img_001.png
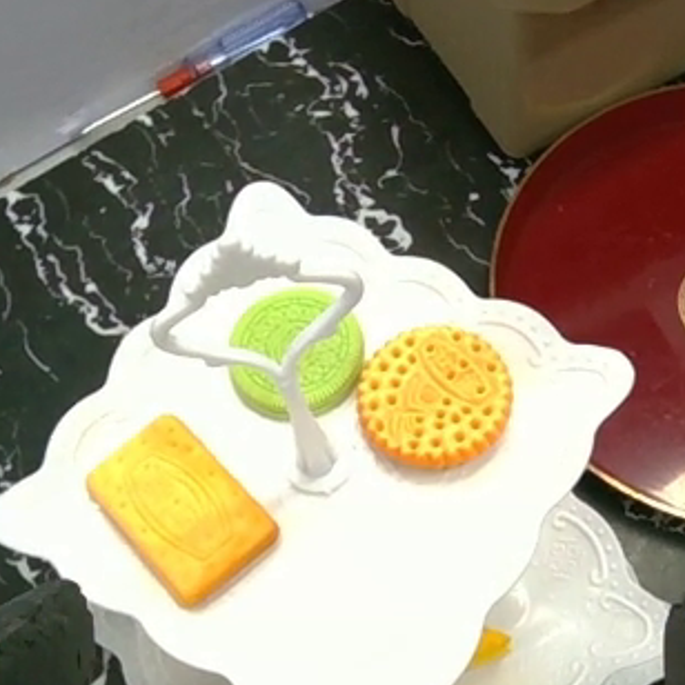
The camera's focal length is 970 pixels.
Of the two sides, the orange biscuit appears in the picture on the left.
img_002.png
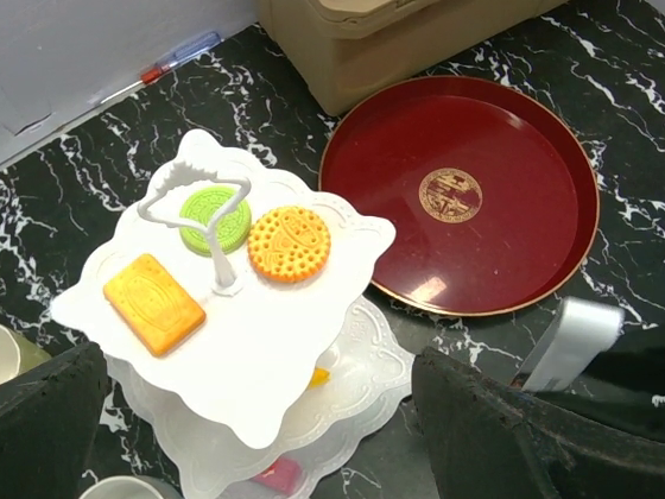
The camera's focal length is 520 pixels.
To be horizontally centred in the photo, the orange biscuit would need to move right.
